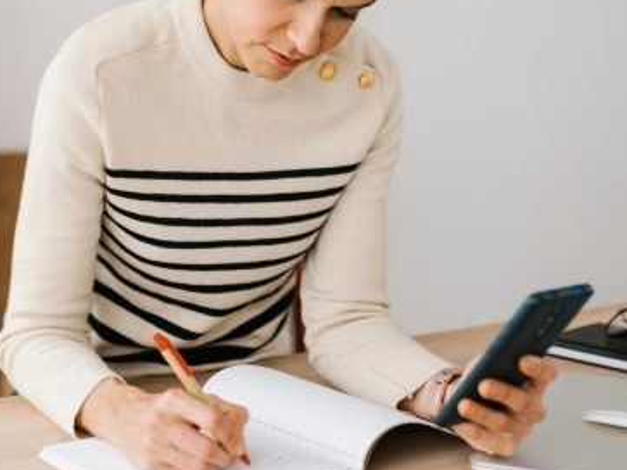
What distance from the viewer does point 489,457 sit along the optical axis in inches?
51.0

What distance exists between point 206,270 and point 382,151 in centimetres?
28

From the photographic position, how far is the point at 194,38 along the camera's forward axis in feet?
5.27

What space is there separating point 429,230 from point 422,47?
21.2 inches

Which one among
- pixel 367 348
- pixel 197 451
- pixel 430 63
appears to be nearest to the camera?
pixel 197 451

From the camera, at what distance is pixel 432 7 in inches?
149

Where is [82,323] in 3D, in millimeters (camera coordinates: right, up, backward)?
(-274, -105, -1565)

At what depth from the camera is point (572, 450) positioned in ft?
4.33

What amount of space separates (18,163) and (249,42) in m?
1.76

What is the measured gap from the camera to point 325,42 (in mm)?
1461

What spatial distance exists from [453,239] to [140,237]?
241 cm

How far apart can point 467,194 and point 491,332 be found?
2131mm

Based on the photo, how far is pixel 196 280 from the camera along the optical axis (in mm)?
1694

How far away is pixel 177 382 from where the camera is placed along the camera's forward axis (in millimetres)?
1591

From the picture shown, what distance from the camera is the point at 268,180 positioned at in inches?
65.2

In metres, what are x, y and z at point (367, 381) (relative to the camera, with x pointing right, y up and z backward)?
(0.06, -0.17, -1.55)

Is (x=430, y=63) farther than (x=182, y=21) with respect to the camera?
Yes

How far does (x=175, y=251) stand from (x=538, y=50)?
2598 mm

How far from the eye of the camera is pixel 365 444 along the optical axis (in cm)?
126

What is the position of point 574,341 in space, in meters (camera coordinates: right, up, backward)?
(0.34, -0.14, -1.74)

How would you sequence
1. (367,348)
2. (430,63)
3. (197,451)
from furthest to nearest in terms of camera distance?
(430,63)
(367,348)
(197,451)

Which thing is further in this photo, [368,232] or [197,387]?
[368,232]

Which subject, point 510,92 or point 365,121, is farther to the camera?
point 510,92
